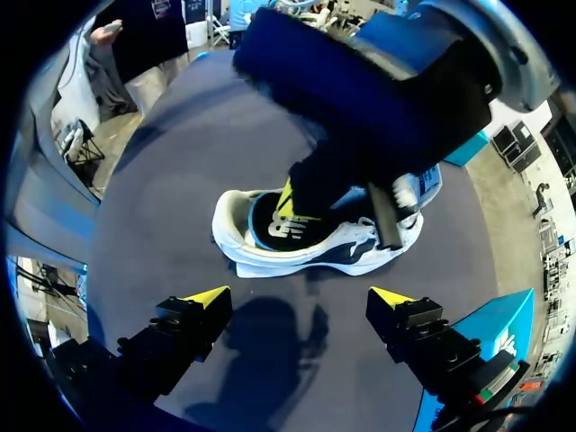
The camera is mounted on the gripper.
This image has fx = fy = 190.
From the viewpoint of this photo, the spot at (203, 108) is 14 in away.
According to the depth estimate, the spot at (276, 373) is 7 in from the camera.
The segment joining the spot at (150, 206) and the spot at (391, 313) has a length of 14 in.
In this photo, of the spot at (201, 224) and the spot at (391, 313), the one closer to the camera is the spot at (391, 313).
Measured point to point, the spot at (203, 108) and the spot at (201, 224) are 12 in apart.
